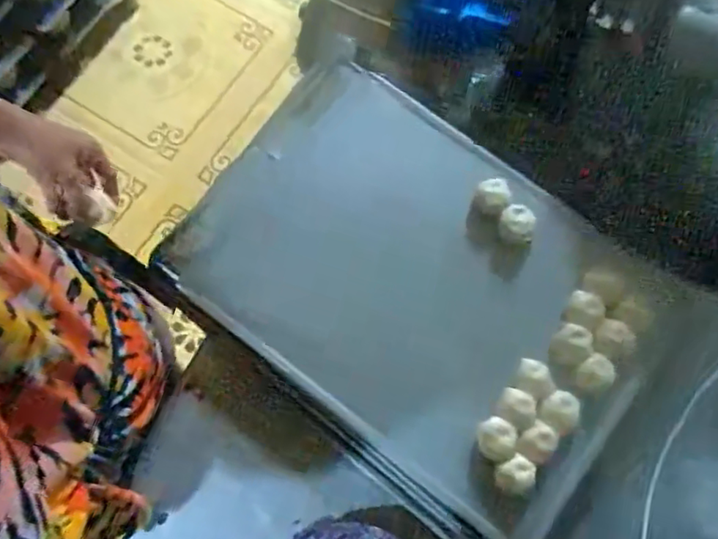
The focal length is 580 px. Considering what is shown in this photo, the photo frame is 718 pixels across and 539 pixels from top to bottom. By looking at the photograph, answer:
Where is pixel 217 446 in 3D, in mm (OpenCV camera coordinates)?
(-150, 188, 611)

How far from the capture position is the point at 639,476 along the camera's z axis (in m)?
0.600

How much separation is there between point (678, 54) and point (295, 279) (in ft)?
1.504

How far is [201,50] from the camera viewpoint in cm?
165.4

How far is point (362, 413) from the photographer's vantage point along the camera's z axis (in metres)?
0.602

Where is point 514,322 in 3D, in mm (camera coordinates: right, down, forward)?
(163, 56, 610)

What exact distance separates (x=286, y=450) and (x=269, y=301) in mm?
158

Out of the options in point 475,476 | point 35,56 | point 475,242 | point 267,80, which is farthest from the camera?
point 267,80

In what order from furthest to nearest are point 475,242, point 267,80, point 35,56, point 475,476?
point 267,80, point 35,56, point 475,242, point 475,476

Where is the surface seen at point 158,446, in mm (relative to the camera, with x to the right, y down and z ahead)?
(-211, 187, 606)

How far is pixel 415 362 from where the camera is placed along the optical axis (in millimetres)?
619

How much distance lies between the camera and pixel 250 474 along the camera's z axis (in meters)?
0.603

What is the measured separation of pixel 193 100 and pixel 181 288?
1.129 metres

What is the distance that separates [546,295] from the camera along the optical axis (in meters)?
0.613

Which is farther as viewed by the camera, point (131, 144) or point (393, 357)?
point (131, 144)

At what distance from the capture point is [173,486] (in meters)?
0.596

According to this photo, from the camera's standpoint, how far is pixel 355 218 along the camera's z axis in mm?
648

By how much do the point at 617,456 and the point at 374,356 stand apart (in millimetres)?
272

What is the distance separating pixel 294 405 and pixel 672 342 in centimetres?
39.4

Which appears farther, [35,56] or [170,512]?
[35,56]

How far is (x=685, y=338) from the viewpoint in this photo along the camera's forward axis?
23.49 inches

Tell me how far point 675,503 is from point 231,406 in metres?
0.472

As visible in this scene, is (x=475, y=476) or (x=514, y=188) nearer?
(x=475, y=476)
